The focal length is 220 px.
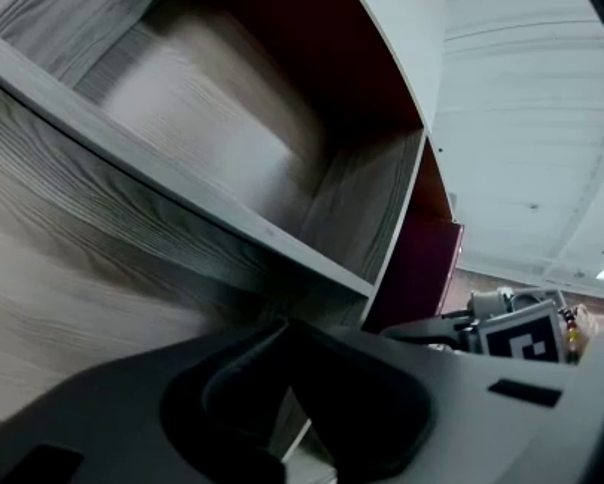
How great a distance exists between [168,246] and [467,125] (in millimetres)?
2453

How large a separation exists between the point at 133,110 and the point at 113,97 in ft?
0.071

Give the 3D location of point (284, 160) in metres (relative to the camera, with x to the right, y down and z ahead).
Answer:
(-0.021, -0.102, 0.266)

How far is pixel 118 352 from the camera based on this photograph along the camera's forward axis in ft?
0.581

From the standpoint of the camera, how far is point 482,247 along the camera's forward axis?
362.1 cm

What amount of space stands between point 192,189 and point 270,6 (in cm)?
22.5

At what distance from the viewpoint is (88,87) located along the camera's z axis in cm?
11.2

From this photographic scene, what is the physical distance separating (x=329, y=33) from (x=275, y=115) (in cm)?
11.1

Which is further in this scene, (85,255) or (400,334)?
(400,334)

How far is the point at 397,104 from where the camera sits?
0.735 ft

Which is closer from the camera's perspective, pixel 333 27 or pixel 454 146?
pixel 333 27

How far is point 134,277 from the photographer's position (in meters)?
0.177

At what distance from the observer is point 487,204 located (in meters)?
2.503

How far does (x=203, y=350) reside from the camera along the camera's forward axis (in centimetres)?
7.5

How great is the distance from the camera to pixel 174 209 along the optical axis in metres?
0.178

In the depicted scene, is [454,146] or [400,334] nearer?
[400,334]

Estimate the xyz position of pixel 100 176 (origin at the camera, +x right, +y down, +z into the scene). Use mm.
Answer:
(-157, -46, 131)

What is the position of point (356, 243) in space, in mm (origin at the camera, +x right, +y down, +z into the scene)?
(59, 2, 244)

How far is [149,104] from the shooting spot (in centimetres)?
15.2

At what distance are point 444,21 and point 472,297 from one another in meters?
1.379

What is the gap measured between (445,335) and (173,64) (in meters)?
0.357
